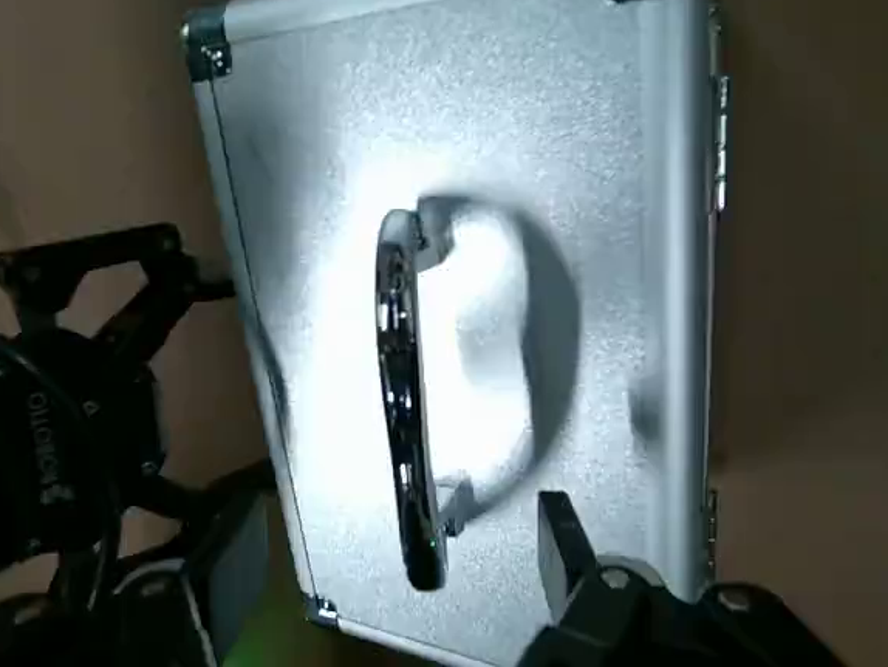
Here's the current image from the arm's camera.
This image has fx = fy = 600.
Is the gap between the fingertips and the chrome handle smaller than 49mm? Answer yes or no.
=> Yes
